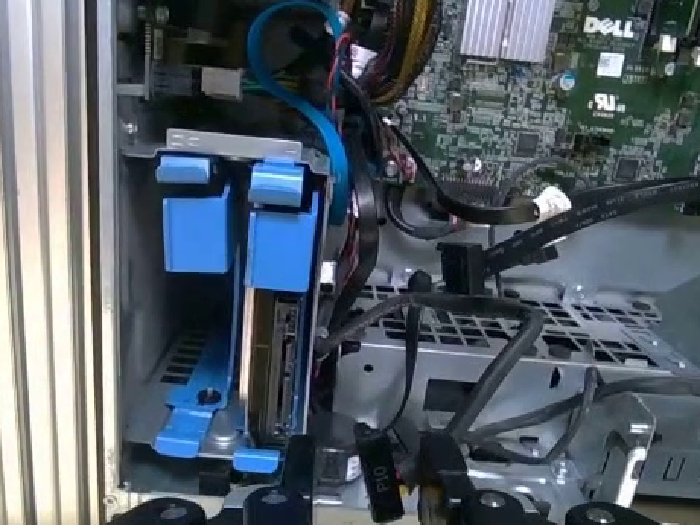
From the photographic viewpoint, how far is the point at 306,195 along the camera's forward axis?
0.199 meters

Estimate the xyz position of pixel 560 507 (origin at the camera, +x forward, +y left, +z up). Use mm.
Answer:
(256, -89, -104)

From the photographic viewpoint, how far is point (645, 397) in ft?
0.947

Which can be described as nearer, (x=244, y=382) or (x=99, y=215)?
(x=99, y=215)

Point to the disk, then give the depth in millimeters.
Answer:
(279,359), 211 millimeters

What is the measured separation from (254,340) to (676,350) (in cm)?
22.4

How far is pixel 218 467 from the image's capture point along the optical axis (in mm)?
226

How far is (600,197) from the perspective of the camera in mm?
333

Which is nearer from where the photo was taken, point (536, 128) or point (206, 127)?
point (206, 127)

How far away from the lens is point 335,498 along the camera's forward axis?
0.228 meters

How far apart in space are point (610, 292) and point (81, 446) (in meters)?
0.360

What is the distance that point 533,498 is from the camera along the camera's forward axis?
0.258 metres

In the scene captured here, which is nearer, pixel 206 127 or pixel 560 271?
pixel 206 127

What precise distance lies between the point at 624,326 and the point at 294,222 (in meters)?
0.230

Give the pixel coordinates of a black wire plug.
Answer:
[378, 480]

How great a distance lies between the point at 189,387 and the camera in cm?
26.1

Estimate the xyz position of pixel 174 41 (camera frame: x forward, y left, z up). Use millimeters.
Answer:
(211, 62, 78)

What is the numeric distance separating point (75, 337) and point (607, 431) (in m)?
0.311

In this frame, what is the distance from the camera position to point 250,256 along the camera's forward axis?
0.640ft
